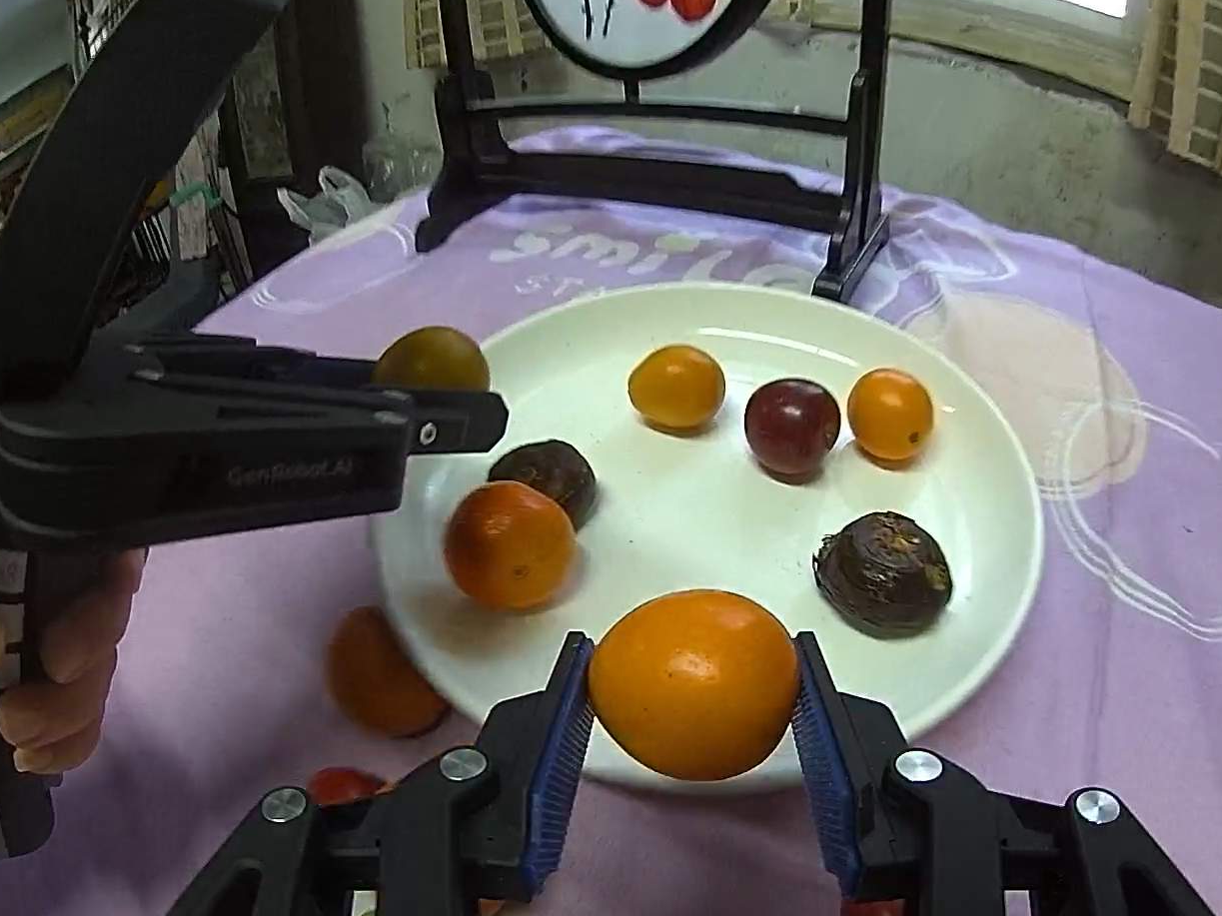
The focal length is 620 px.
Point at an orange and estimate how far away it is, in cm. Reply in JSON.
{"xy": [511, 543], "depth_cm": 18.3}
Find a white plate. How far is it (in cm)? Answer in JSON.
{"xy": [980, 613], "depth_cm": 18.5}
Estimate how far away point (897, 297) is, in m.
0.361
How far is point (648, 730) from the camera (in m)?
0.095
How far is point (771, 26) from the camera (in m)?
0.777
